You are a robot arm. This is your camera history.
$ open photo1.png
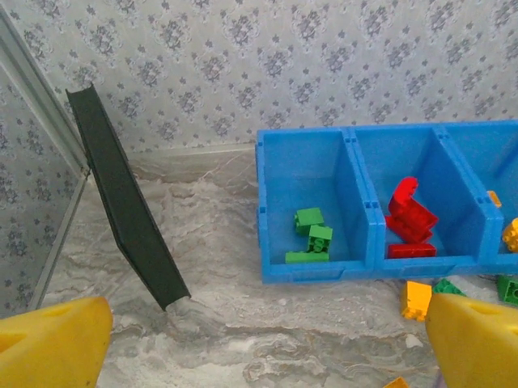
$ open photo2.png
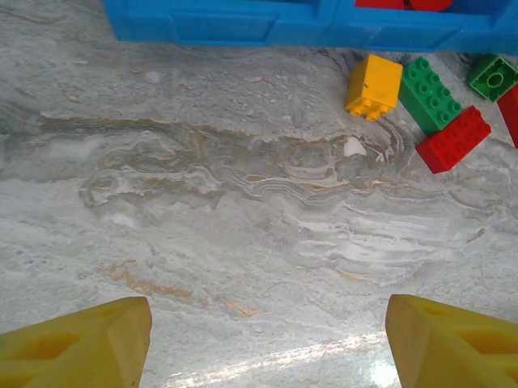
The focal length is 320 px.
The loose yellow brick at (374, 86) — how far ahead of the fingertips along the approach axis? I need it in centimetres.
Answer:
20.3cm ahead.
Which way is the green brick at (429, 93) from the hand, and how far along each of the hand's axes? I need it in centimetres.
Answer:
The move is 14.6cm to the right, 3.2cm up and 22.7cm forward.
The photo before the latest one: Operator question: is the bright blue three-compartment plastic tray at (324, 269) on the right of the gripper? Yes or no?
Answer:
yes
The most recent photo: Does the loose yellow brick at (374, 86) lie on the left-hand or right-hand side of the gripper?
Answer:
Right.
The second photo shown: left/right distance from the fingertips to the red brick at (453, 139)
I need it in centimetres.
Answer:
16.8cm to the right, more or less.
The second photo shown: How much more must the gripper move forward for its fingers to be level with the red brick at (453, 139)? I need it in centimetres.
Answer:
The red brick at (453, 139): 21.0cm.
